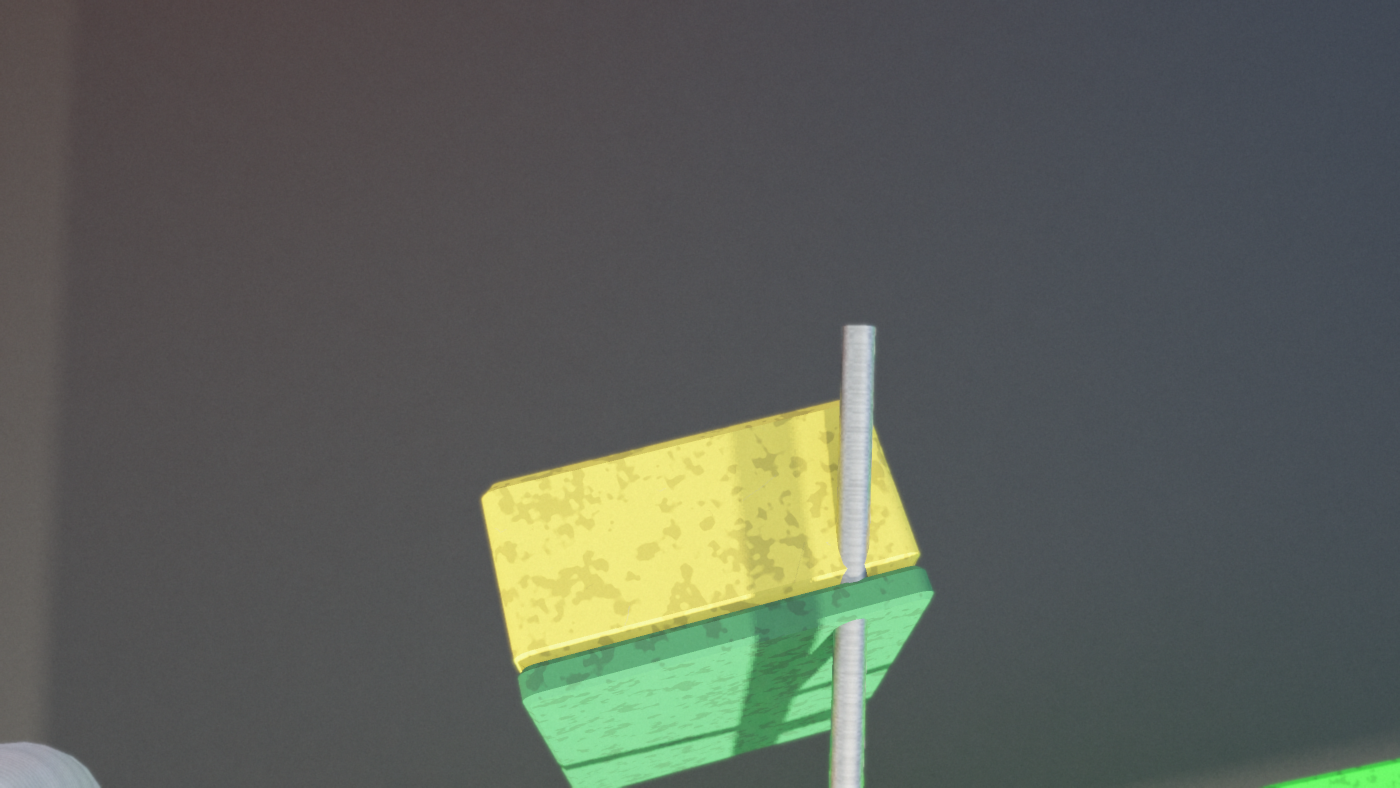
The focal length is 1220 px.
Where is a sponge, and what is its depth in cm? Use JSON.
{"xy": [694, 594], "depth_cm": 20.2}
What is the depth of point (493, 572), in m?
1.393
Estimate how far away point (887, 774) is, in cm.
130.0
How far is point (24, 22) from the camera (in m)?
1.742
